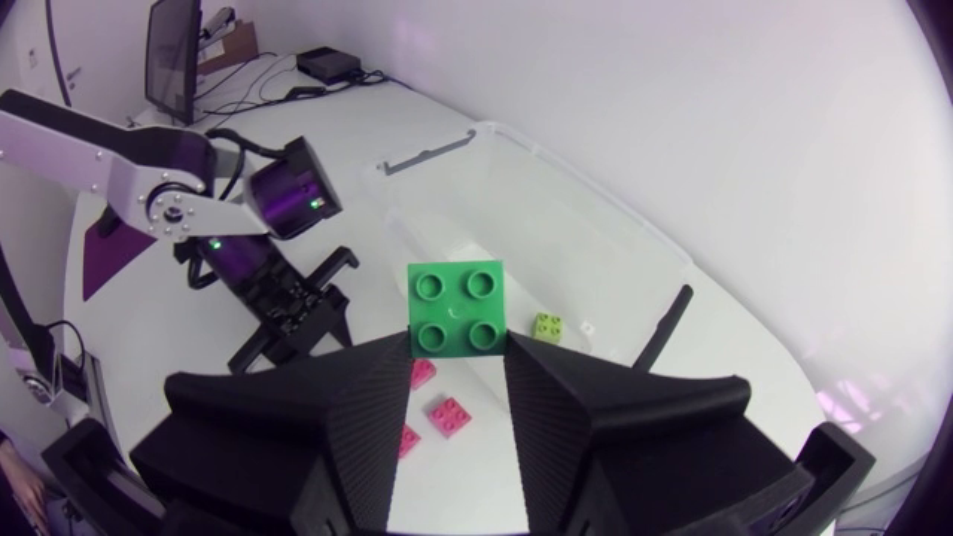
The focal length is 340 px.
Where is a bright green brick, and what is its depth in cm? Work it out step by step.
Location: (457, 310)
Edges: (408, 311), (503, 308)
Size in the image = √((503 − 408)² + (311 − 308)²) = 95 px
Real size ≈ 2.9 cm
Distance from the camera = focal length × real size ÷ size in the image = 340 × 2.9 ÷ 95 = 10.4 cm
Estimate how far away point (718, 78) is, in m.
0.34
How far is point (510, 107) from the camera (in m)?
0.66
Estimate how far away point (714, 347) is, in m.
0.40
